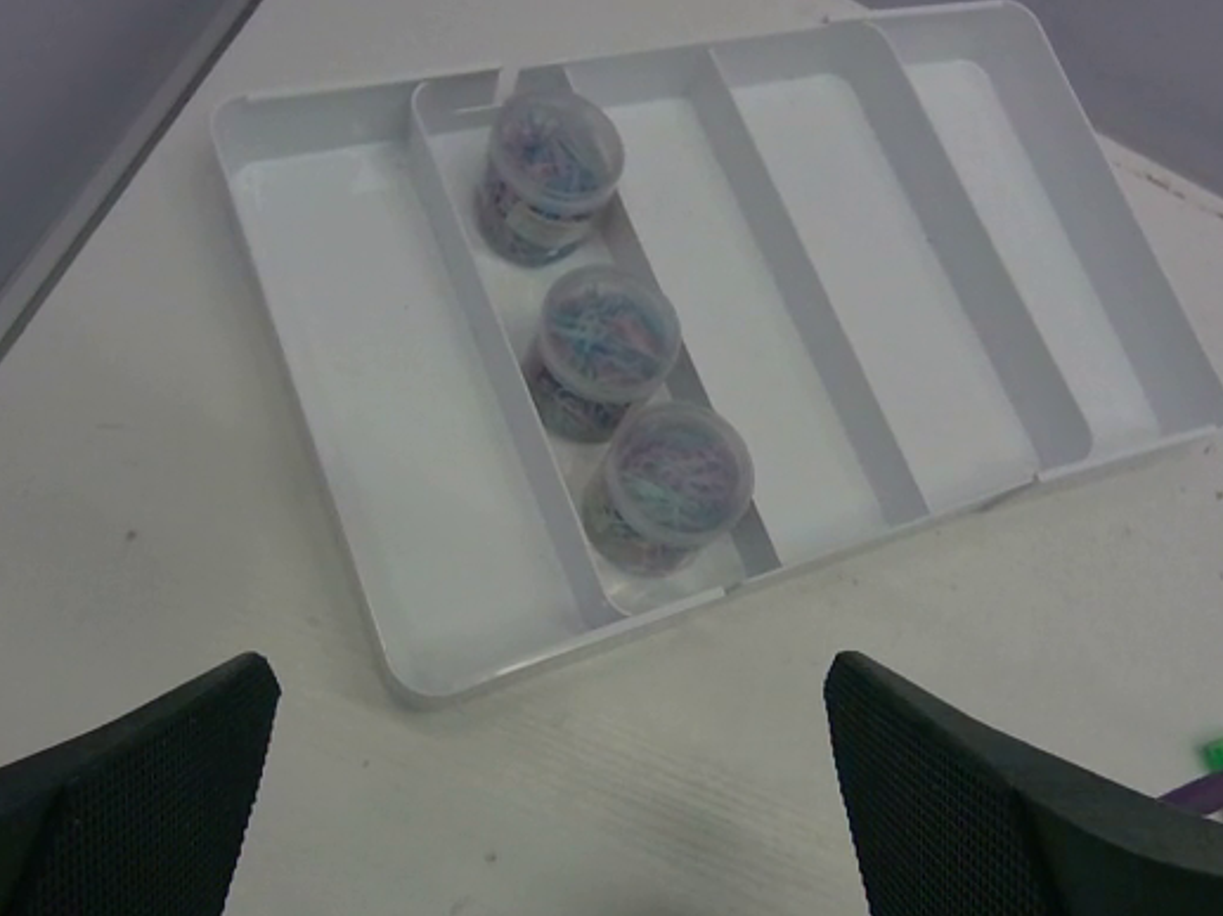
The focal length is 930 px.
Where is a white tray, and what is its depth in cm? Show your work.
Location: (876, 211)
Edge pixels: (648, 53), (815, 561)
Size in pixels = √((815 − 648)² + (561 − 53)²) = 535 px
Physical size ≈ 26.6 cm
Distance from the camera = focal length × physical size ÷ size in pixels = 930 × 26.6 ÷ 535 = 46.2 cm
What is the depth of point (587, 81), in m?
0.45
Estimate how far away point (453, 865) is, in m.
0.36
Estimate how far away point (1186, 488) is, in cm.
49.6
